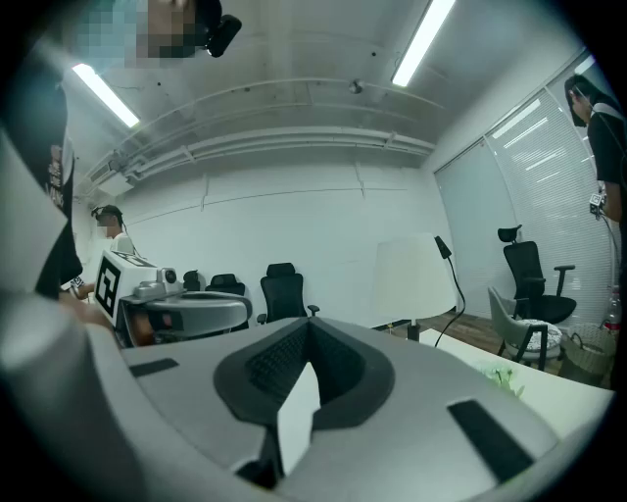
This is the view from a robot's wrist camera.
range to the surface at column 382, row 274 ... 0.32 m
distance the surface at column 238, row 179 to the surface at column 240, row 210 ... 0.54 m
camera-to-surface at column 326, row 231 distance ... 2.03 m
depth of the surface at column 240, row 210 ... 1.97 m
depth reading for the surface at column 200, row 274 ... 1.78 m
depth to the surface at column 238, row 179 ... 2.05 m
